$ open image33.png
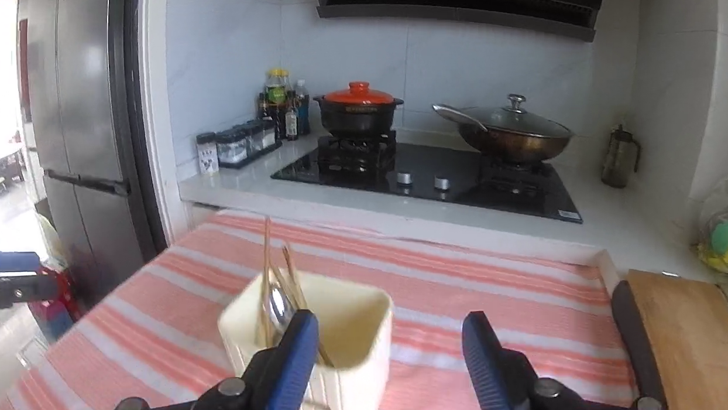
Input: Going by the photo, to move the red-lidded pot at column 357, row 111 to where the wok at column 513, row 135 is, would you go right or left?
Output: Right
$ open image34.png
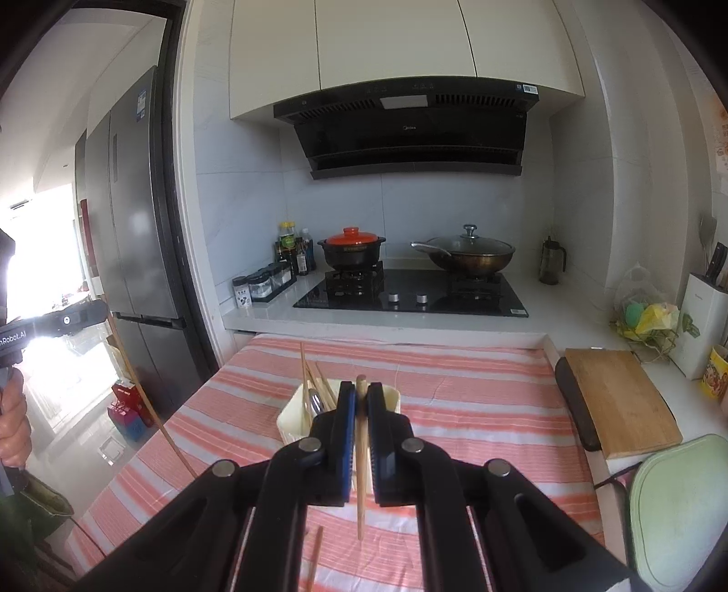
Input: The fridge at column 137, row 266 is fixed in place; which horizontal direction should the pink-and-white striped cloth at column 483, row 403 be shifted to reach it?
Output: Left
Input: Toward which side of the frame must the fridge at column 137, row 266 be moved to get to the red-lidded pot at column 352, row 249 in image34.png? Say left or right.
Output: Right
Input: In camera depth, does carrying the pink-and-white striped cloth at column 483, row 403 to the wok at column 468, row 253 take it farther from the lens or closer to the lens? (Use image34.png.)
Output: Farther
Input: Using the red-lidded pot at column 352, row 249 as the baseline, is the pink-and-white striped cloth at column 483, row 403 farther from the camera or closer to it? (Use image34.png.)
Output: Closer
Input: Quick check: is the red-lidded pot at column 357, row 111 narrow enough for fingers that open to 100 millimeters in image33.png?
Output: No
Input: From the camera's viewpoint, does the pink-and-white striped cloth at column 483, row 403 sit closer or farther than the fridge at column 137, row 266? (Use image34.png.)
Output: Closer
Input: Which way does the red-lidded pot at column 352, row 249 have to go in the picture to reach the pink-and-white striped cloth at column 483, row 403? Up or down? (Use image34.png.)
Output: Down
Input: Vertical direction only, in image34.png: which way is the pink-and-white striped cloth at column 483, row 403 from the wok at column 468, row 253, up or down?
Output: Down
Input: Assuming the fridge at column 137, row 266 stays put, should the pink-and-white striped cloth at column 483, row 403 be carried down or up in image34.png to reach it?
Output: Up
